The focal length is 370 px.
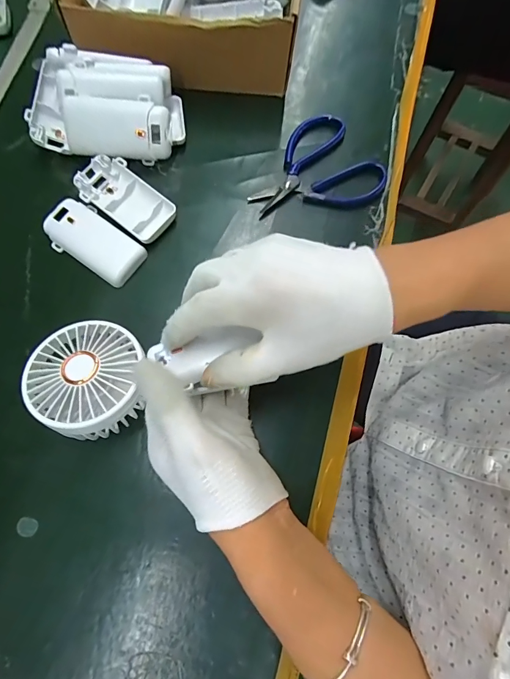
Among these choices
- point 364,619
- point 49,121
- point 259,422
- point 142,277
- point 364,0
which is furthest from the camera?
point 364,0

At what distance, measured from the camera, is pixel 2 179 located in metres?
0.360

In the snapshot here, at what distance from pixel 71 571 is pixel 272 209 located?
1.156 feet

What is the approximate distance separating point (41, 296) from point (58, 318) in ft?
0.097

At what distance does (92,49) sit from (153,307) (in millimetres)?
239

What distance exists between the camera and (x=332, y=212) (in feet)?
1.216

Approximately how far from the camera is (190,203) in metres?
0.364

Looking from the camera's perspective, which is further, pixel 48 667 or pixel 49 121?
pixel 49 121

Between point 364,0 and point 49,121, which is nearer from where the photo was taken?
point 49,121

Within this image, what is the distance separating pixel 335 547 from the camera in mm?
381

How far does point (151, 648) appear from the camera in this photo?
0.791 feet

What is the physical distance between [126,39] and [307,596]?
0.462 metres

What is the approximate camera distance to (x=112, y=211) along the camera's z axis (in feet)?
1.135

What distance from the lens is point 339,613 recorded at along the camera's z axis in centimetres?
21.7

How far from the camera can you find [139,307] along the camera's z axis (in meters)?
0.325

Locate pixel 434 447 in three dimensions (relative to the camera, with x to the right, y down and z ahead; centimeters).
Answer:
(15.4, 9.6, 32.5)

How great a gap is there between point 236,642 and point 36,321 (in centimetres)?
30.4

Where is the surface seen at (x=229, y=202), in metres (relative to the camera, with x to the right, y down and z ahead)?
(-0.026, -0.125, 0.365)

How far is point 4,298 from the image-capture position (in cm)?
32.2

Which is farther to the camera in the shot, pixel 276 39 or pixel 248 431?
pixel 276 39

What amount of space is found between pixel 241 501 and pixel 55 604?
180 millimetres

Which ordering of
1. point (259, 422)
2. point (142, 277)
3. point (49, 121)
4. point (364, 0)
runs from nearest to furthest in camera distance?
point (259, 422), point (142, 277), point (49, 121), point (364, 0)

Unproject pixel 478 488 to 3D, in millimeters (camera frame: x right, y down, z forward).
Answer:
(152, 103, 255)
